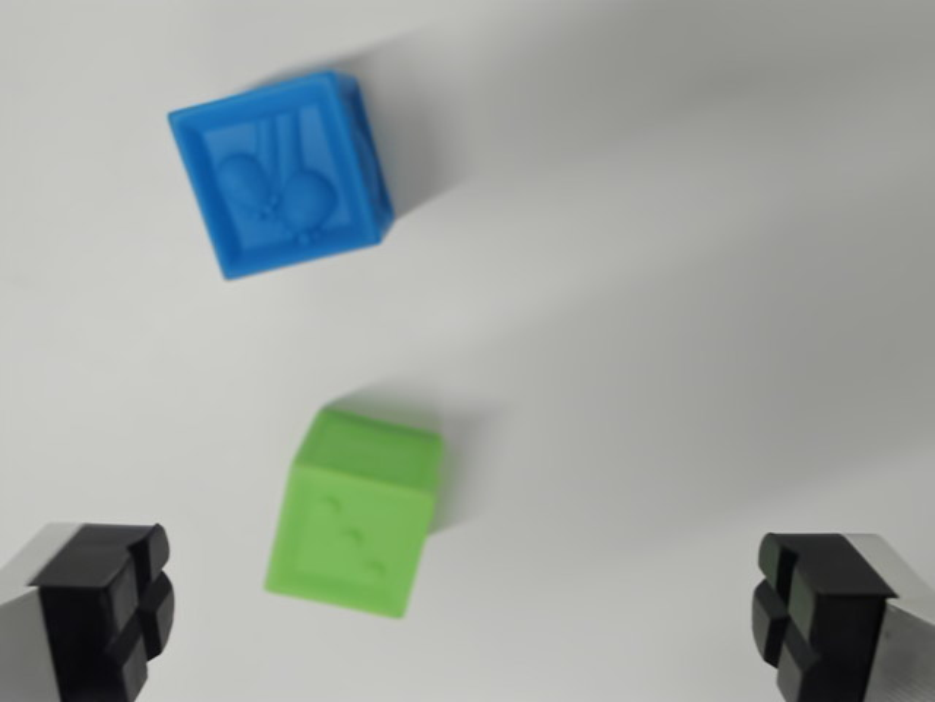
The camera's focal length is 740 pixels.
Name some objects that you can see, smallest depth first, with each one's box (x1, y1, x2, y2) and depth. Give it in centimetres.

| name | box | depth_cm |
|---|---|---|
| blue toy block | [169, 72, 394, 278] | 23.6 |
| green toy block | [266, 410, 443, 617] | 26.6 |

